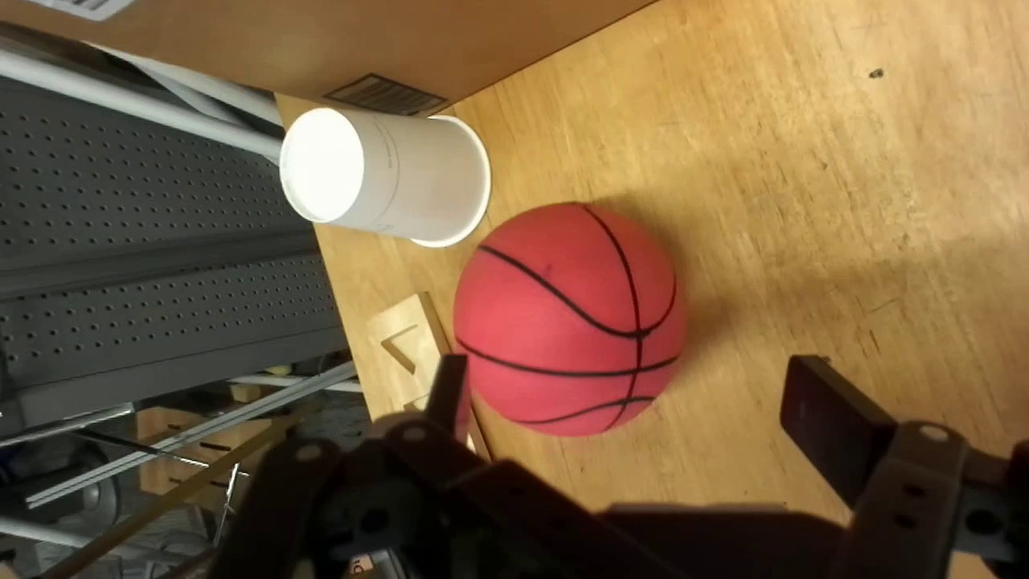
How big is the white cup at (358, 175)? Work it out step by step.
Physical size: about 12.9 cm
Edges: (279, 170), (490, 185)
Apparent size = sqrt((490 - 279)^2 + (185 - 170)^2) = 212 px
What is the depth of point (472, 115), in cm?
39.1
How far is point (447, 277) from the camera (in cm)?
41.0
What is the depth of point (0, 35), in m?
0.743
